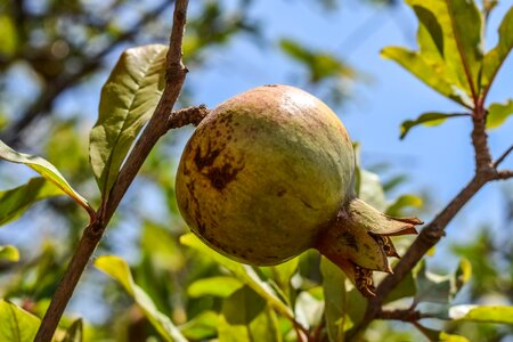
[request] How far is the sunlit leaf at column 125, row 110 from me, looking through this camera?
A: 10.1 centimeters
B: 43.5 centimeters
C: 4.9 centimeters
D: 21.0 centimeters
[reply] B: 43.5 centimeters
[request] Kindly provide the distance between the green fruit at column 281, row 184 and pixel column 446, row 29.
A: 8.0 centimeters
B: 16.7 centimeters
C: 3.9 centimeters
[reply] B: 16.7 centimeters
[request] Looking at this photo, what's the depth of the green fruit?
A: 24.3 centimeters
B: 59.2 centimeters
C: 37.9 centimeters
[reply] C: 37.9 centimeters
